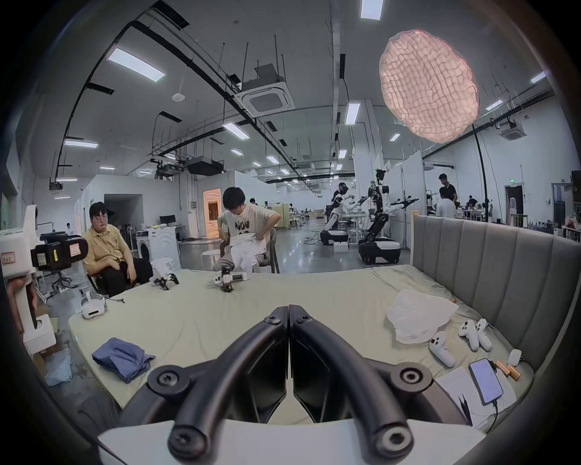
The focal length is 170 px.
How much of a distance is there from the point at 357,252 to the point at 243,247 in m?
2.55

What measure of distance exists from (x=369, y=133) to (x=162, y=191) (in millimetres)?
8945

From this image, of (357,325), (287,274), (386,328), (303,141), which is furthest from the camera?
(303,141)

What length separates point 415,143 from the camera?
641.0cm

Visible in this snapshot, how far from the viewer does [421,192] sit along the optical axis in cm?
216.4

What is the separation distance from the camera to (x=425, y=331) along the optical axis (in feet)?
1.26

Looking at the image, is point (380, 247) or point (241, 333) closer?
point (241, 333)

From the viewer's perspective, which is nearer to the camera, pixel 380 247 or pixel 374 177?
pixel 380 247

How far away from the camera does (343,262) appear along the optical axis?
9.502ft

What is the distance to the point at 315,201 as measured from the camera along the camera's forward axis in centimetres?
766.0

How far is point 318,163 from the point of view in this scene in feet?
26.99

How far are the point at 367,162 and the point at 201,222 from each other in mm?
7588

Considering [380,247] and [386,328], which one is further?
[380,247]

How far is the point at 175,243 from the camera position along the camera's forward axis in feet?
8.60

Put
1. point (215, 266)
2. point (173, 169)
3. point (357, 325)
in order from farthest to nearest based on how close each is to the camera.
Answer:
point (173, 169) → point (215, 266) → point (357, 325)

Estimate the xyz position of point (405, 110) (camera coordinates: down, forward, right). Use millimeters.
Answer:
(-953, 912, 894)

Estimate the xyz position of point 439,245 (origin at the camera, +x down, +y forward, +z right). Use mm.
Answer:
(65, 697, 794)

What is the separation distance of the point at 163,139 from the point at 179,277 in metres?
8.28

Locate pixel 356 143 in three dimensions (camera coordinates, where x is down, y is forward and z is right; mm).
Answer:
(-3321, 5565, 2420)

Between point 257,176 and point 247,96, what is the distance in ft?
18.81

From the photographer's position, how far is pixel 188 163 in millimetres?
6002

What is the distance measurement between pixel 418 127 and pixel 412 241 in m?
0.89

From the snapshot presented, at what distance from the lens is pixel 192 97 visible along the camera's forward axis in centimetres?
398.4
